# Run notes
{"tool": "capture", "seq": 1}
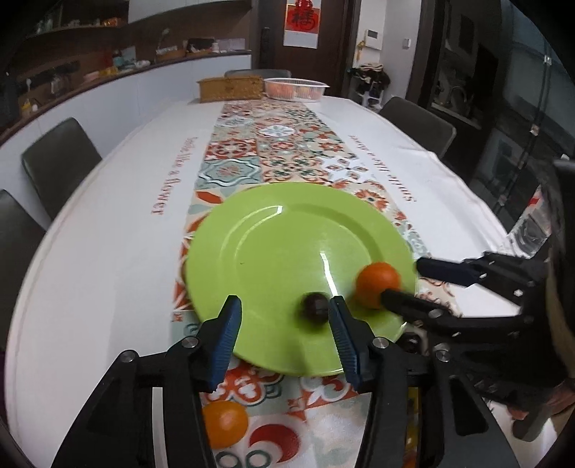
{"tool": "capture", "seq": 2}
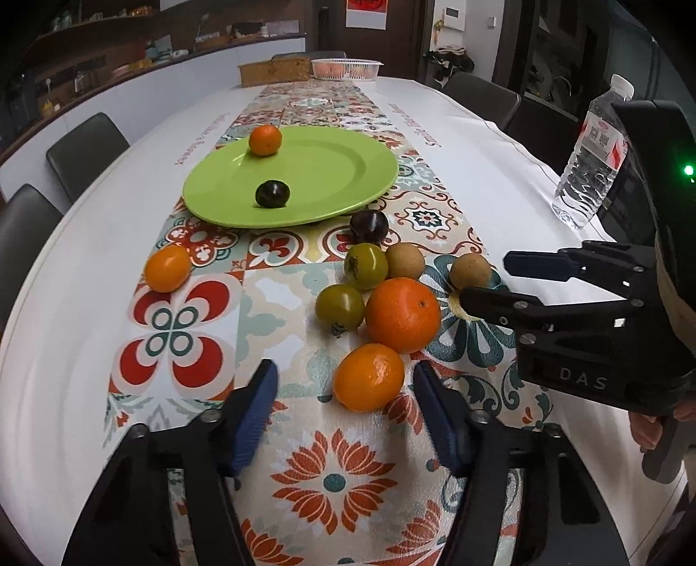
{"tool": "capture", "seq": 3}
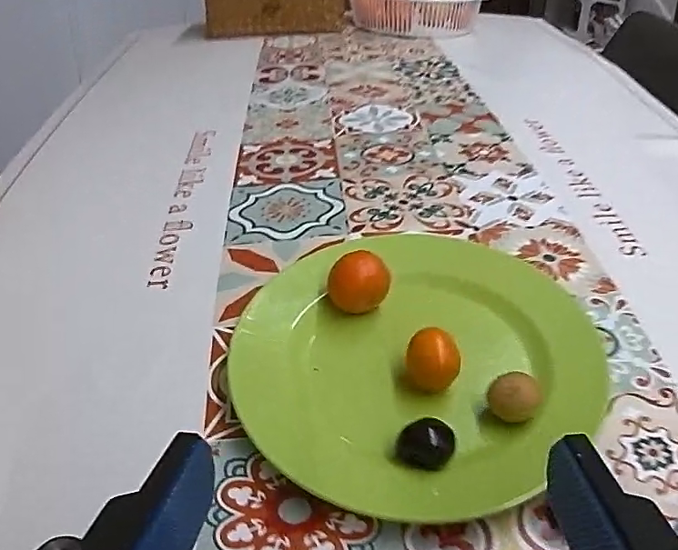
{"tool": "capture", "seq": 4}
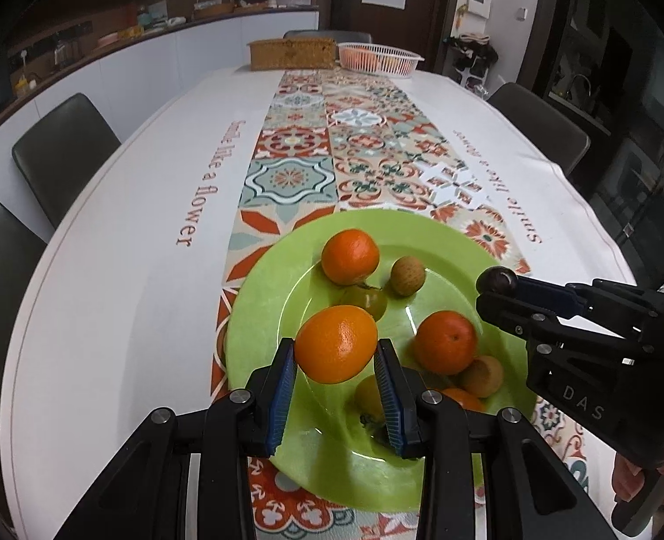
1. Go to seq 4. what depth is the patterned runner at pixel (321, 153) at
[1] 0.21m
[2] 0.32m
2
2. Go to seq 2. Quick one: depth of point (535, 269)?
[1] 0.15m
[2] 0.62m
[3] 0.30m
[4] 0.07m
1
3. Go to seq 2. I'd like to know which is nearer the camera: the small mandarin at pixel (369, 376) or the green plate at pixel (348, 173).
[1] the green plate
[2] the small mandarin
2
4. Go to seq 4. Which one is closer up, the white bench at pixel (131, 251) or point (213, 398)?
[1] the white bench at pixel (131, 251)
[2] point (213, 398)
2
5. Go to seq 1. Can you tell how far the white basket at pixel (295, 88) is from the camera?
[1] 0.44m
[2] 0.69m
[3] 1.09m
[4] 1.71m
2
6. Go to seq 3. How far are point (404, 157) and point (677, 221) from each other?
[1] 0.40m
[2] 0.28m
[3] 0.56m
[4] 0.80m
2
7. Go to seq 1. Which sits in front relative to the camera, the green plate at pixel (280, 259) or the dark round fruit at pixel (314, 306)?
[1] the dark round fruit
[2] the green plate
1
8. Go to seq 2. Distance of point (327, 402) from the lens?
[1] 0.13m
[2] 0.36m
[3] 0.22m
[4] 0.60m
1
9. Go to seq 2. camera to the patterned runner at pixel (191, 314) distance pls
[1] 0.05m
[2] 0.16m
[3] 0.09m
2
